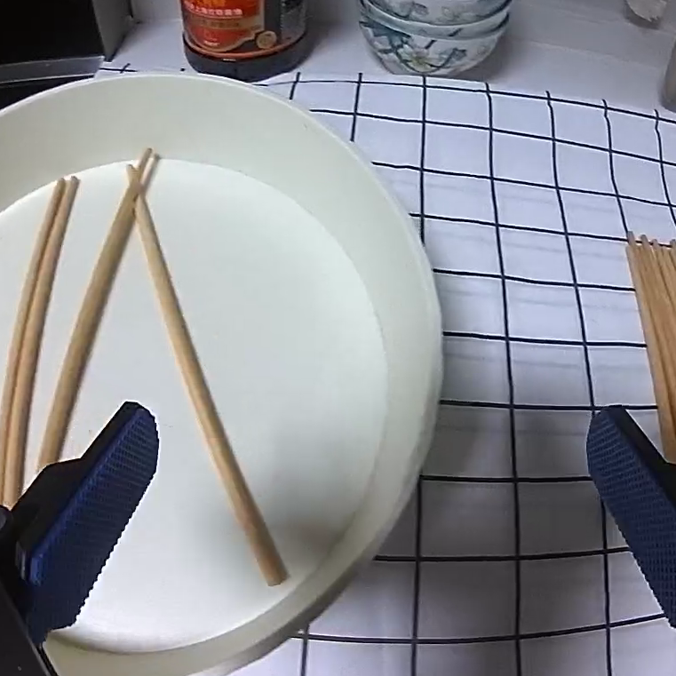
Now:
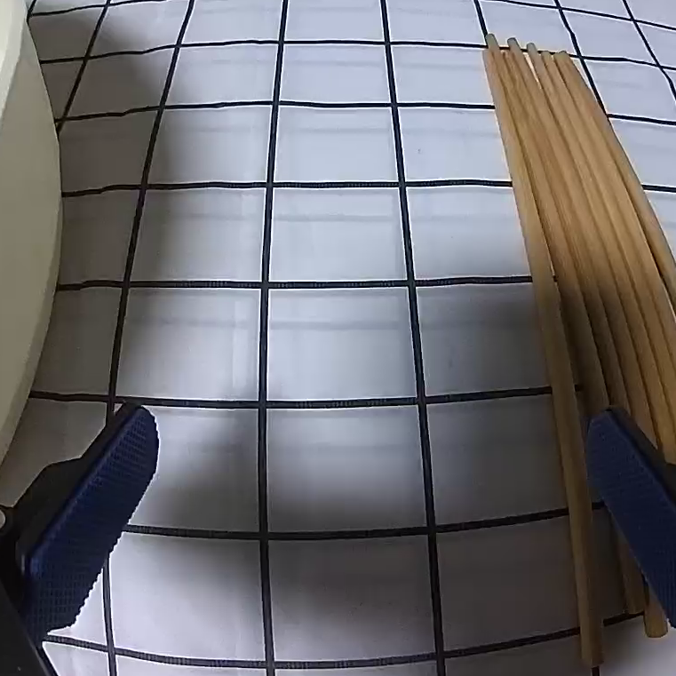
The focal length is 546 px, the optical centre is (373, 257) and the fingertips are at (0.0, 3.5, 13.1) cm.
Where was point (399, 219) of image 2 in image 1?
[584, 368]
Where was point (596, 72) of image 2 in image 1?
out of view
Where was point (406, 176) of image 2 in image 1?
[587, 338]
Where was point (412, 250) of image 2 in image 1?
[592, 389]
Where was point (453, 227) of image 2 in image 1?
[614, 374]
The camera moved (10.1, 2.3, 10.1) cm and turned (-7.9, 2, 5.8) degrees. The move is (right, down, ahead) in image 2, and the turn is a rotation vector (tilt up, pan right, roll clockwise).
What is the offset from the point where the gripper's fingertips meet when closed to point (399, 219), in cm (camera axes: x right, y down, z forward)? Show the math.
Same point in image 1: (584, 368)
Lens distortion: too large to triangulate
Depth ≈ 18.7 cm
Right of the camera = (x - centre x) · depth / focal length = (399 - 373) · 18.7 / 546 = 0.9 cm
Down from the camera = (y - centre y) · depth / focal length = (219 - 257) · 18.7 / 546 = -1.3 cm
From the fingertips = (right, down, depth) - fingertips = (0.9, -1.3, 18.7) - (0.0, 3.5, 13.1) = (0.9, -4.8, 5.6) cm
If I closed now, would that point be between the fingertips? no
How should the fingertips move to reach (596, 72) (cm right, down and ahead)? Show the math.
Same point in image 1: out of view, so can't triangulate
Depth ≈ 23.3 cm
Right of the camera ≈ 10.6 cm
Down from the camera ≈ -8.8 cm
From the fingertips = (right, down, depth) - fingertips = (10.6, -8.8, 23.3) - (0.0, 3.5, 13.1) = (10.6, -12.3, 10.2) cm
If I closed now, would that point be between the fingertips? no
